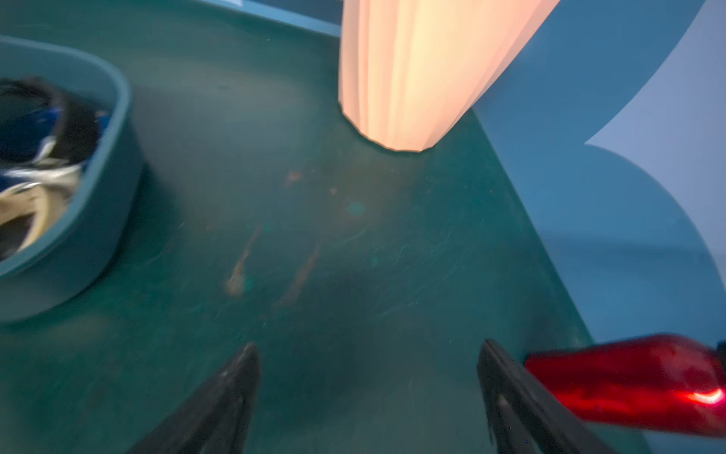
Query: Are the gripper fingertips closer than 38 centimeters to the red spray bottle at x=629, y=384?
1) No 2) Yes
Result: 2
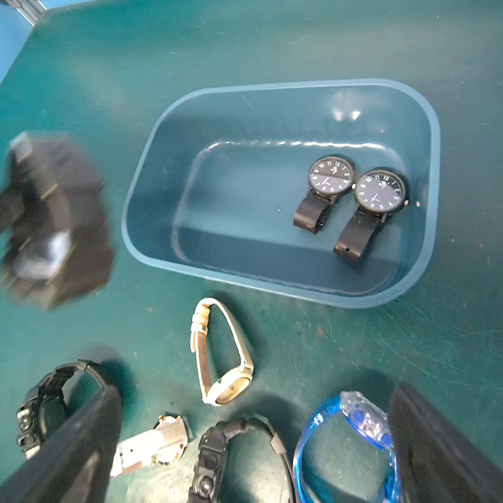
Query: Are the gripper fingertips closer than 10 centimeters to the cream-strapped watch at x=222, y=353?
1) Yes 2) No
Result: 2
